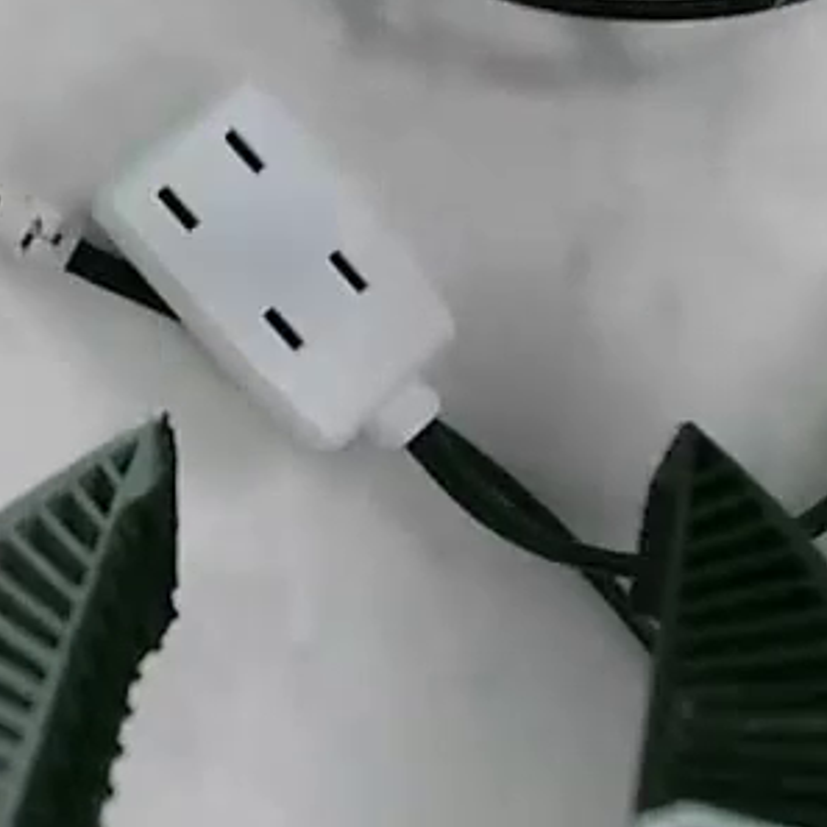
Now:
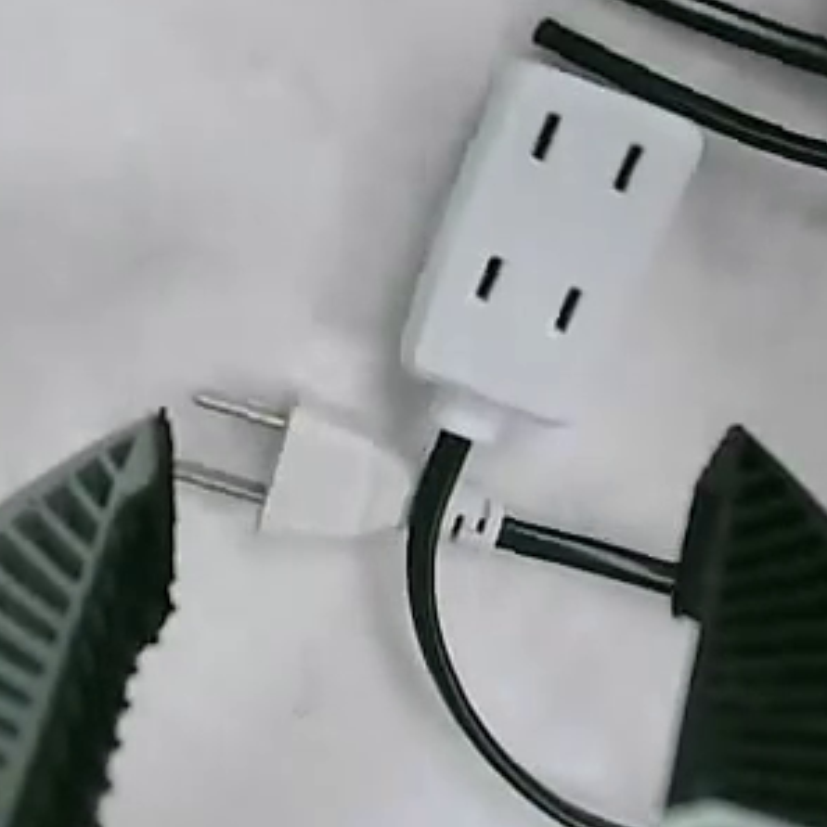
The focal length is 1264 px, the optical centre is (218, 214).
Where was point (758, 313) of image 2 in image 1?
[397, 114]
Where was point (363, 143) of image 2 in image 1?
out of view
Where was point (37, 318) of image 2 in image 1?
out of view
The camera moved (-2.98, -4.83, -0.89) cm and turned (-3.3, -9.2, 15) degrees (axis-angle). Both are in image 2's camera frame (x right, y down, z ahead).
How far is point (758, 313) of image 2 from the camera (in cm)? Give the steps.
Match in image 1: (397, 114)
Lens distortion: small
Without the rotation = (397, 114) rotated by (3.3, 9.2, -15) degrees = (567, -36)
Disparity in y = -36 - 313 = -349 px
Pixels from centre = -36 - 214 = -250 px
Depth = (focal length * move down - pixels from centre * move ahead) / disparity = (1264 * (-4.83) - (-250) * (-0.89)) / (-349) = (-6105.12 - 222.5) / (-349) = -6327.62 / (-349) = 18.1 cm
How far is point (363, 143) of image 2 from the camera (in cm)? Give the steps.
Match in image 1: out of view, so can't triangulate
Depth by eye ≈ 17.9 cm
